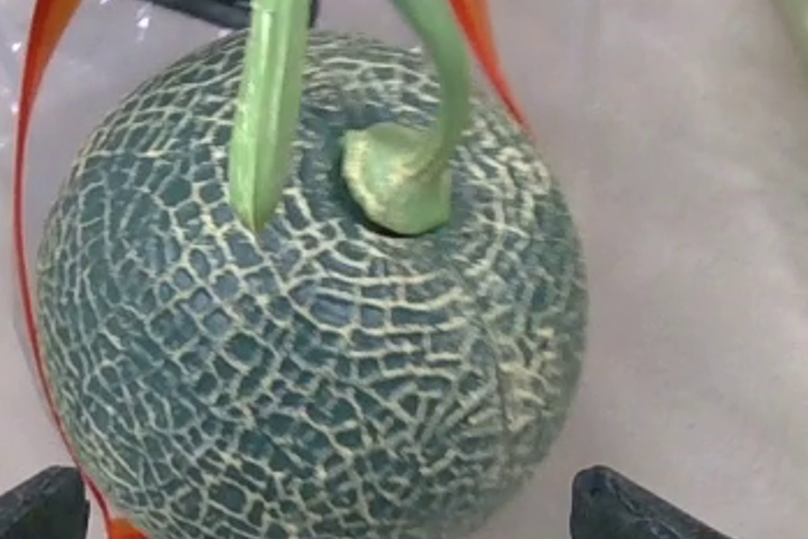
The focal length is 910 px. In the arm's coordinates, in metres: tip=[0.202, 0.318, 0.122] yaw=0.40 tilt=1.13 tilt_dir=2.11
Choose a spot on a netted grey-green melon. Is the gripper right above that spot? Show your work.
Netted grey-green melon: pixel (311, 396)
Where the gripper would land: (336, 490)
Error right in the picture ≈ -0.001 m
Error up in the picture ≈ 0.015 m
Picture right, in the arm's axes = (cos(yaw), sin(yaw)) = (cos(0.40), sin(0.40)) = (0.921, 0.389)
Picture up, in the arm's axes = (-sin(yaw), cos(yaw)) = (-0.389, 0.921)
Move = error right × picture right + error up × picture up = -0.001 × (0.921, 0.389) + 0.015 × (-0.389, 0.921) = (-0.007, 0.013) m
New position = tip + move = (0.202, 0.318) + (-0.007, 0.013) = (0.195, 0.331) m
Distance to move = √((-0.007)² + 0.013²) = 0.015 m
Lined up (within 0.02 m)? 0.015 < 0.02, so yes
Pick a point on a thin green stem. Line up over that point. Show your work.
Thin green stem: pixel (269, 89)
Where the gripper would land: (336, 490)
Error right in the picture ≈ 0.010 m (as if seen from straight overhead; perspective puts the point's pixel left of the landing spot)
Error up in the picture ≈ 0.041 m
Picture right, in the arm's axes = (cos(yaw), sin(yaw)) = (cos(0.40), sin(0.40)) = (0.921, 0.389)
Picture up, in the arm's axes = (-sin(yaw), cos(yaw)) = (-0.389, 0.921)
Move = error right × picture right + error up × picture up = 0.010 × (0.921, 0.389) + 0.041 × (-0.389, 0.921) = (-0.007, 0.042) m
New position = tip + move = (0.202, 0.318) + (-0.007, 0.042) = (0.195, 0.360) m
Distance to move = √((-0.007)² + 0.042²) = 0.043 m
Lined up before the move (within 0.02 m)? 0.043 ≥ 0.02, so no
